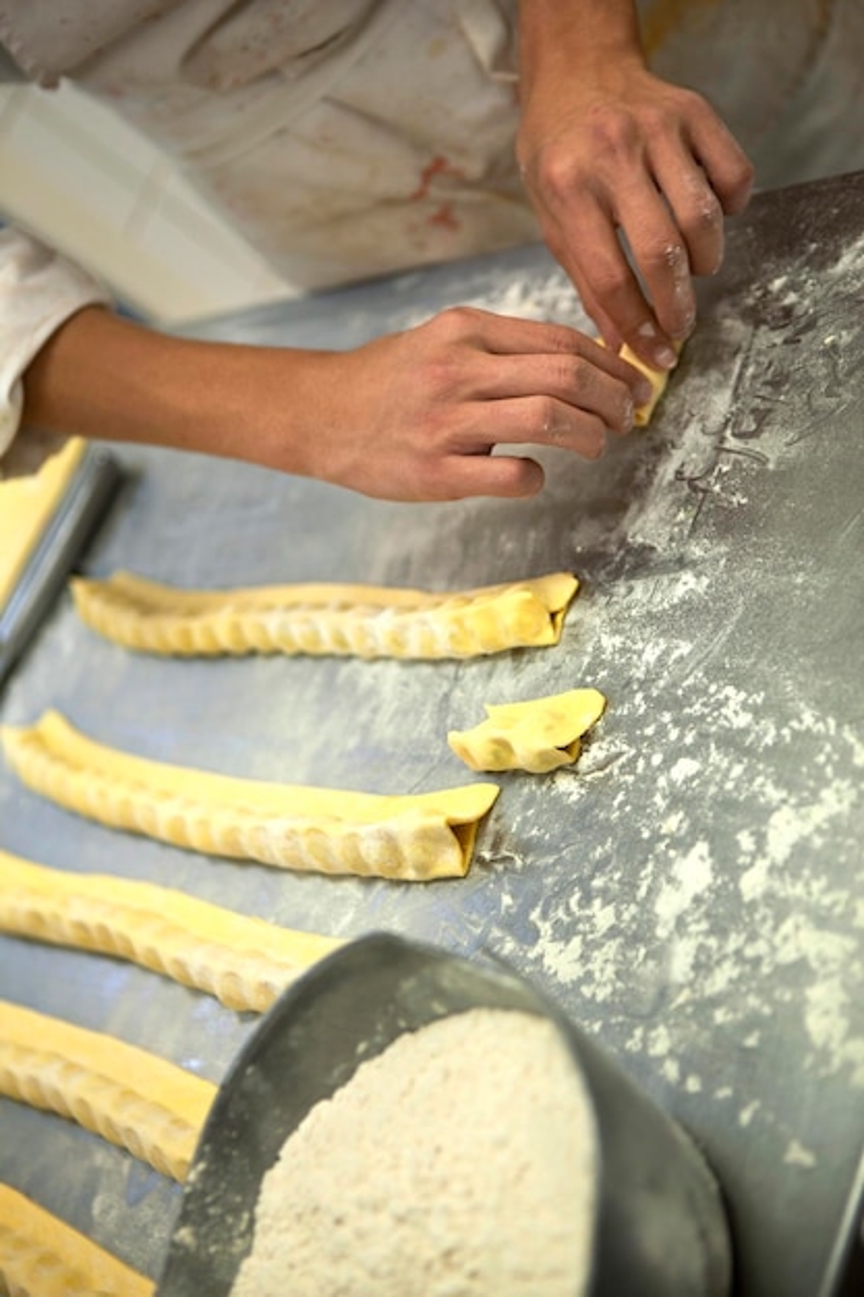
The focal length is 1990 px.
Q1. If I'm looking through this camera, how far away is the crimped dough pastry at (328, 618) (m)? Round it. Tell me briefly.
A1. Approximately 0.99m.

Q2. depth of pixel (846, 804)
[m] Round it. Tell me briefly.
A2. Looks like 0.77m.

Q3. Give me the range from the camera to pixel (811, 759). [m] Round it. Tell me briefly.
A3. 0.79m, roughly.

